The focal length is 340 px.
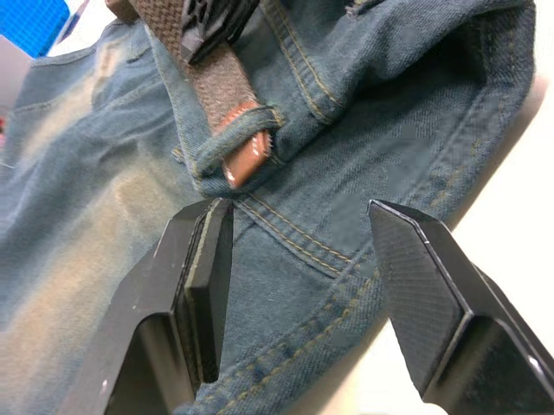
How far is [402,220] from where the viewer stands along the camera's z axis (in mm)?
96

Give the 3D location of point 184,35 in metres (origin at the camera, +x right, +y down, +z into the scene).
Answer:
(-0.048, -0.091, 0.179)

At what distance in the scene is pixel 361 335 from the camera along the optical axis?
0.11 metres

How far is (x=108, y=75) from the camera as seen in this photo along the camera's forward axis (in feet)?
1.01

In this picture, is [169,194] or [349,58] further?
[169,194]

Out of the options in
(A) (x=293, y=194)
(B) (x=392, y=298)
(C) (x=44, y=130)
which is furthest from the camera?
(C) (x=44, y=130)

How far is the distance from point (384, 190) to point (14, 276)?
23.9 centimetres

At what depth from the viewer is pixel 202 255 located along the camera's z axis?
68 millimetres

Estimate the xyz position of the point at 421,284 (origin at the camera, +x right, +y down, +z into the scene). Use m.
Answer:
(0.032, 0.017, 0.074)

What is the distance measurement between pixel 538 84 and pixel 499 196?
0.162 ft

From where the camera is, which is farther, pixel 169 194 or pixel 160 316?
pixel 169 194

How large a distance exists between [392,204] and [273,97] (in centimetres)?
8.0

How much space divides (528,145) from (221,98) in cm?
13.1

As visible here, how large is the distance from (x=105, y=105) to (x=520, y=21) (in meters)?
0.26

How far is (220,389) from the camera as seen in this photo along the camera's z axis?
0.380 feet

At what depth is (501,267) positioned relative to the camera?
3.89 inches

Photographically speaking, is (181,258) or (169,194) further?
(169,194)

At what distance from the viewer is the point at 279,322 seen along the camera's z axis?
12.3 centimetres

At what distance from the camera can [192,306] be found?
0.06 meters

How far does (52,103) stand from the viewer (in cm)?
37.4

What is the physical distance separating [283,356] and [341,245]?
4.3 centimetres

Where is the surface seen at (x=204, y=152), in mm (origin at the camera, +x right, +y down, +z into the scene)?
(-33, -25, 158)

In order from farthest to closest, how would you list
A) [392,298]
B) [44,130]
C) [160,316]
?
[44,130]
[392,298]
[160,316]
